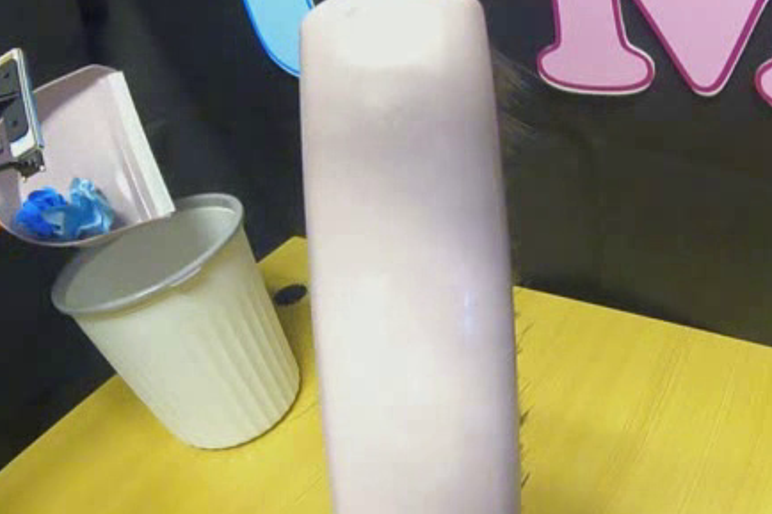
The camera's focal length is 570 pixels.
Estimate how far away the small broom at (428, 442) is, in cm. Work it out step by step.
True size ≈ 3.5 cm
Edges: (327, 451), (518, 435)
Size in pixels = √((518 − 327)² + (451 − 435)²) = 192 px
Depth = focal length × true size ÷ size in pixels = 570 × 3.5 ÷ 192 = 10.4 cm
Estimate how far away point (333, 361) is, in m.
0.10
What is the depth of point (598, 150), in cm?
52.3
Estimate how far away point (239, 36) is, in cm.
65.1
